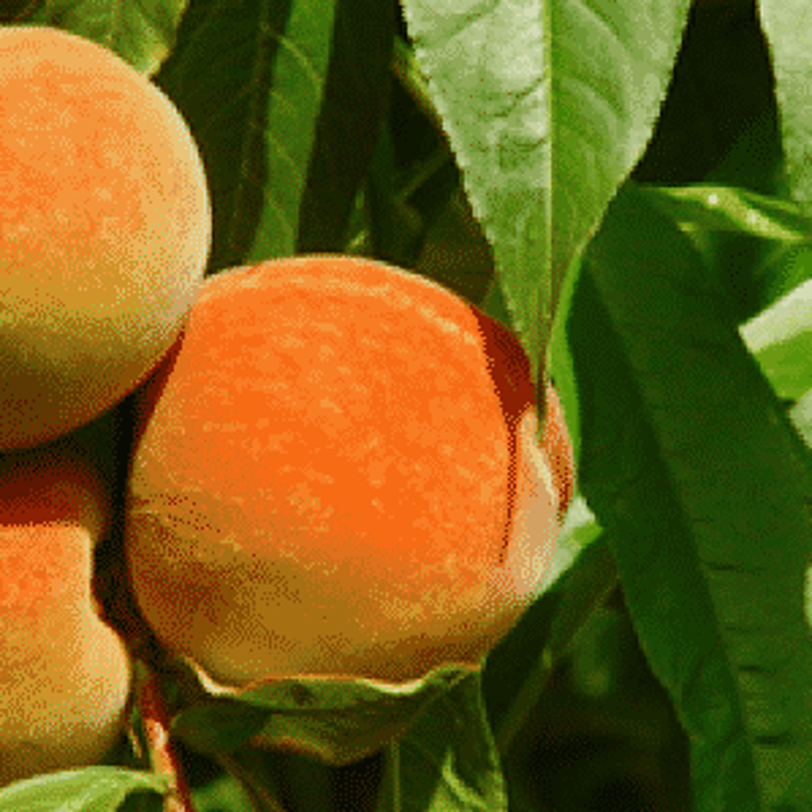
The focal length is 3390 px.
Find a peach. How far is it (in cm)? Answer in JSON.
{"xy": [340, 479], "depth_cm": 52.3}
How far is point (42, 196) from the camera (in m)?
0.522
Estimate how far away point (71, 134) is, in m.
0.526
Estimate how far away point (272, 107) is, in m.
0.574
